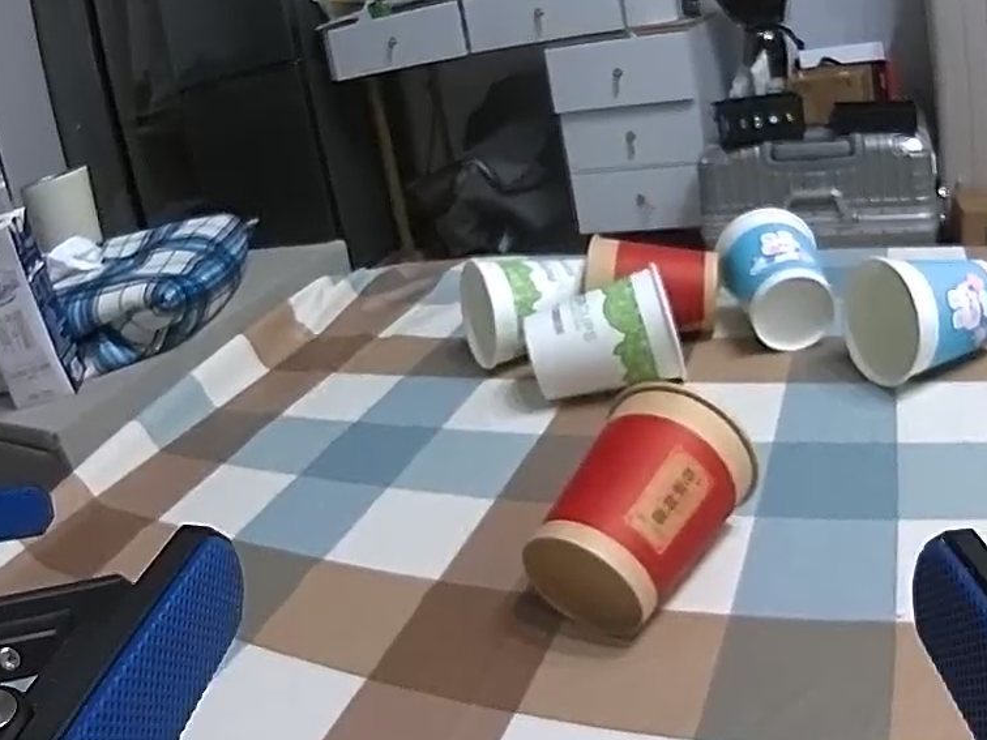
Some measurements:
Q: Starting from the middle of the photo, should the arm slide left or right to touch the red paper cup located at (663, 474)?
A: Right.
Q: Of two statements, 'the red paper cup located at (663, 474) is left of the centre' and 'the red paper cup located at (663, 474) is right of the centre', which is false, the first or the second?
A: The first.
